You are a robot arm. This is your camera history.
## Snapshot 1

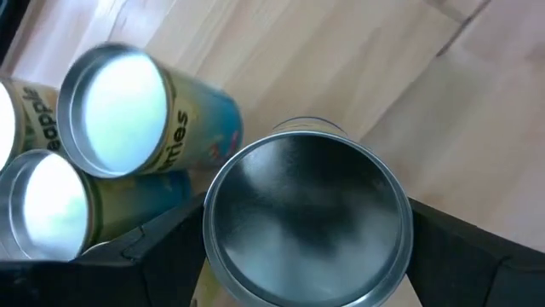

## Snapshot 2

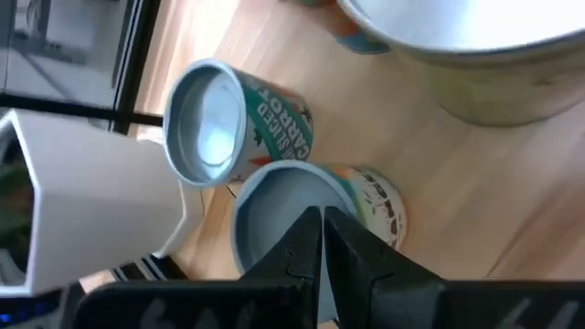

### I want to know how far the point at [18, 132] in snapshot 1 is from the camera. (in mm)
155mm

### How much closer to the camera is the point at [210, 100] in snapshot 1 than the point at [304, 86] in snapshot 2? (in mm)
69mm

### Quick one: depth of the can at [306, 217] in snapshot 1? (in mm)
91mm

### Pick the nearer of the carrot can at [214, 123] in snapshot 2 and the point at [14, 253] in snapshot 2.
The carrot can at [214, 123] in snapshot 2

